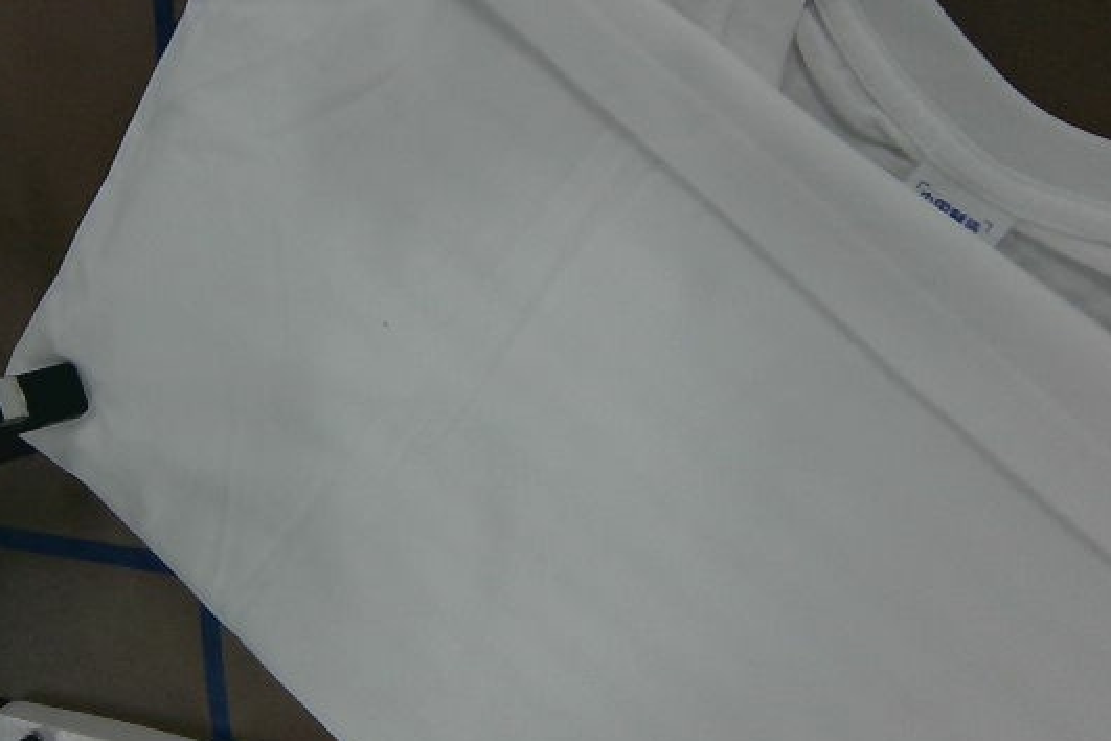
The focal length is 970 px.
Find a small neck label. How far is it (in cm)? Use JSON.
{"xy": [953, 199], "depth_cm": 27.9}
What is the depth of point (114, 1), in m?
0.38
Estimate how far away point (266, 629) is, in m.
0.39
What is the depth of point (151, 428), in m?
0.40
